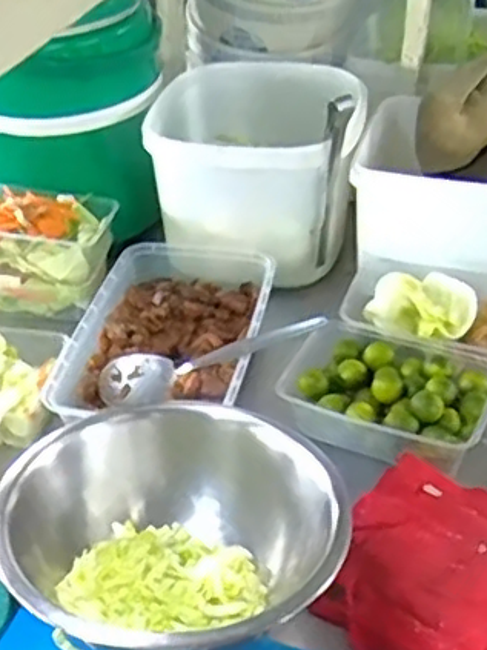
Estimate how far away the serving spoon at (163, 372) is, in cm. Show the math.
Edge pixels: (102, 370), (325, 325)
Actual span across the view ≈ 20.0 cm
Span in the image = √((325 − 102)² + (370 − 325)²) = 227 px
Focal length ≈ 860 px
Depth = focal length × actual span ÷ span in the image = 860 × 20.0 ÷ 227 = 75.8 cm
